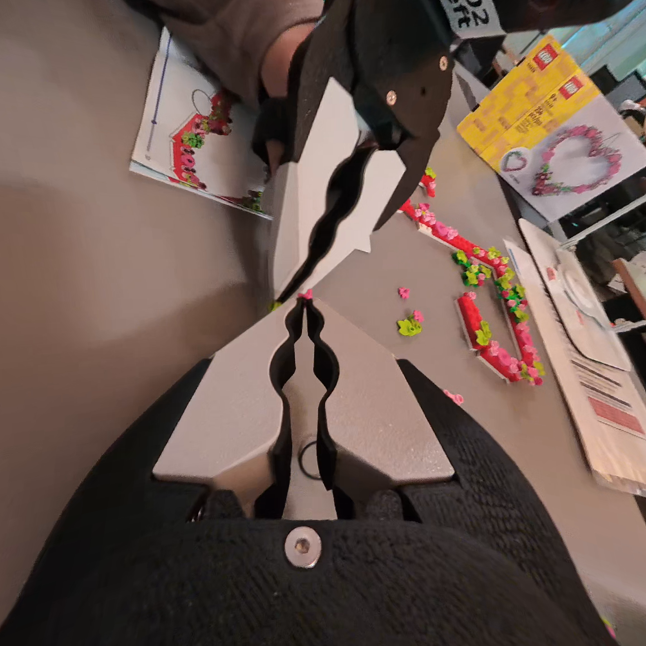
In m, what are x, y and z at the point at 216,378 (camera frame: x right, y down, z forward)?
(-0.031, 0.016, 0.087)

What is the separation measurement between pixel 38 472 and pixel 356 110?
206mm

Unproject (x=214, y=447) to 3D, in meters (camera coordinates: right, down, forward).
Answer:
(-0.024, 0.028, 0.068)

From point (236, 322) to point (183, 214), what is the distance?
7.0cm

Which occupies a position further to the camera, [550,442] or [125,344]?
[550,442]

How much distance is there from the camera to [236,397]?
81mm

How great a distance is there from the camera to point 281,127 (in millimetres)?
160

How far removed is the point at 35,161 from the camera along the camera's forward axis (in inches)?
5.62

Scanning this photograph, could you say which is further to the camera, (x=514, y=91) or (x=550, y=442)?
(x=514, y=91)

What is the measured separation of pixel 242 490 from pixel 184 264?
0.130 metres

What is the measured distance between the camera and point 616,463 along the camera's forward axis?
0.320m

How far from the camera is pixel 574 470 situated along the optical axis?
0.925ft

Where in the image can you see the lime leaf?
[275,305]

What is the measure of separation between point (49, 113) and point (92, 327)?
0.401 ft

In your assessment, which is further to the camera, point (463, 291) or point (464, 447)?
point (463, 291)

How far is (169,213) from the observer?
171 mm

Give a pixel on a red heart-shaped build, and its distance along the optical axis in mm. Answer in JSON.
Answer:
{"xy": [500, 310], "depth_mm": 338}

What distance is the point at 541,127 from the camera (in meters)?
0.487

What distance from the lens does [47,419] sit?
0.351 ft
